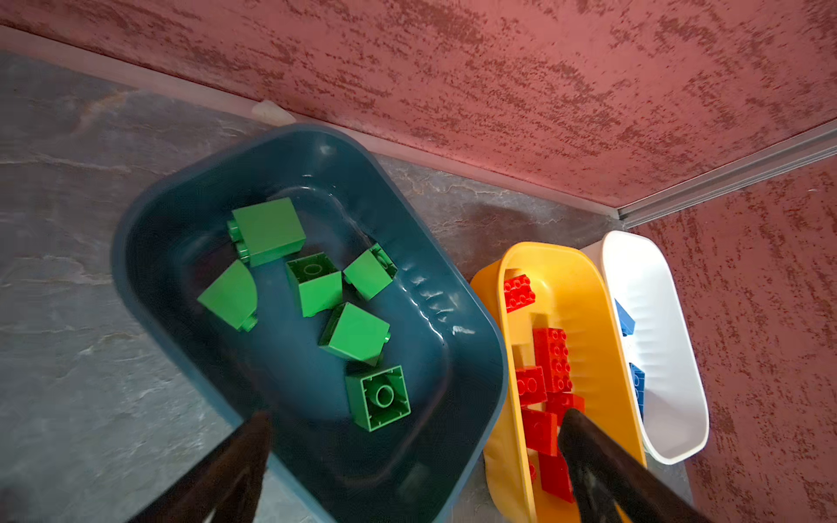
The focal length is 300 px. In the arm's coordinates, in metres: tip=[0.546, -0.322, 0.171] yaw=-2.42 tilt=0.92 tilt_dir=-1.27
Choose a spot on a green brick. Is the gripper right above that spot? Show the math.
Green brick: at (315, 278)
Spot straight below the gripper: (315, 398)
Offset right in the picture ≈ -0.015 m
Offset up in the picture ≈ 0.076 m
Picture right, in the arm's axes = (cos(yaw), sin(yaw)) = (cos(-2.42), sin(-2.42)) = (-0.751, -0.661)
Picture up, in the arm's axes = (-sin(yaw), cos(yaw)) = (0.661, -0.751)
Move = offset right * picture right + offset up * picture up = -0.015 * (-0.751, -0.661) + 0.076 * (0.661, -0.751) = (0.062, -0.047) m
New position = tip + move = (0.546, -0.322) + (0.062, -0.047) = (0.608, -0.369) m
Distance to move = sqrt(0.062^2 + (-0.047)^2) = 0.078 m
Lined up (within 0.02 m)? 0.078 >= 0.02, so no
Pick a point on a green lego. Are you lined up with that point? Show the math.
Green lego: at (266, 227)
Spot straight below the gripper: (315, 398)
Offset right in the picture ≈ -0.052 m
Offset up in the picture ≈ 0.106 m
Picture right, in the arm's axes = (cos(yaw), sin(yaw)) = (cos(-2.42), sin(-2.42)) = (-0.751, -0.661)
Picture up, in the arm's axes = (-sin(yaw), cos(yaw)) = (0.661, -0.751)
Move = offset right * picture right + offset up * picture up = -0.052 * (-0.751, -0.661) + 0.106 * (0.661, -0.751) = (0.109, -0.045) m
New position = tip + move = (0.546, -0.322) + (0.109, -0.045) = (0.655, -0.367) m
Distance to move = sqrt(0.109^2 + (-0.045)^2) = 0.118 m
Lined up (within 0.02 m)? 0.118 >= 0.02, so no
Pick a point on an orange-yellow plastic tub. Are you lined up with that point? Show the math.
Orange-yellow plastic tub: at (571, 306)
Spot straight below the gripper: (315, 398)
Offset right in the picture ≈ 0.284 m
Offset up in the picture ≈ 0.087 m
Picture right, in the arm's axes = (cos(yaw), sin(yaw)) = (cos(-2.42), sin(-2.42)) = (-0.751, -0.661)
Picture up, in the arm's axes = (-sin(yaw), cos(yaw)) = (0.661, -0.751)
Move = offset right * picture right + offset up * picture up = 0.284 * (-0.751, -0.661) + 0.087 * (0.661, -0.751) = (-0.156, -0.253) m
New position = tip + move = (0.546, -0.322) + (-0.156, -0.253) = (0.390, -0.575) m
Distance to move = sqrt((-0.156)^2 + (-0.253)^2) = 0.297 m
Lined up (within 0.02 m)? 0.297 >= 0.02, so no
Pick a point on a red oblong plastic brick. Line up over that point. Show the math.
Red oblong plastic brick: at (530, 375)
Spot straight below the gripper: (315, 398)
Offset right in the picture ≈ 0.203 m
Offset up in the picture ≈ 0.014 m
Picture right, in the arm's axes = (cos(yaw), sin(yaw)) = (cos(-2.42), sin(-2.42)) = (-0.751, -0.661)
Picture up, in the arm's axes = (-sin(yaw), cos(yaw)) = (0.661, -0.751)
Move = offset right * picture right + offset up * picture up = 0.203 * (-0.751, -0.661) + 0.014 * (0.661, -0.751) = (-0.143, -0.145) m
New position = tip + move = (0.546, -0.322) + (-0.143, -0.145) = (0.403, -0.467) m
Distance to move = sqrt((-0.143)^2 + (-0.145)^2) = 0.204 m
Lined up before the move (within 0.02 m)? 0.204 >= 0.02, so no
